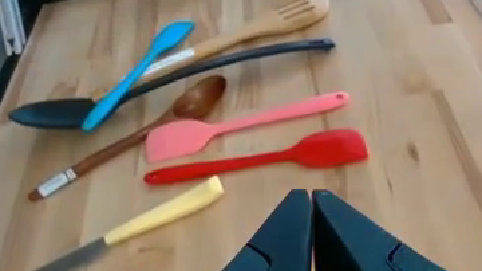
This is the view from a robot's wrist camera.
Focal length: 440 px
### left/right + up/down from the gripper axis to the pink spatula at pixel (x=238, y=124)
Left by 4.9 centimetres and down by 8.4 centimetres.

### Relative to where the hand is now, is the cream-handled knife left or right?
Left.

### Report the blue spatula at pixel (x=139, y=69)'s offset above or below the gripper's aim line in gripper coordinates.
Down by 4.3 centimetres.

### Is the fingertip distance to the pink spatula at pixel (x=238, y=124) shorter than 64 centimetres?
Yes.

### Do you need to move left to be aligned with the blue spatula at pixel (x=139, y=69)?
Yes.

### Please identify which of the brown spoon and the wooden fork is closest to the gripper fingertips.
The brown spoon.

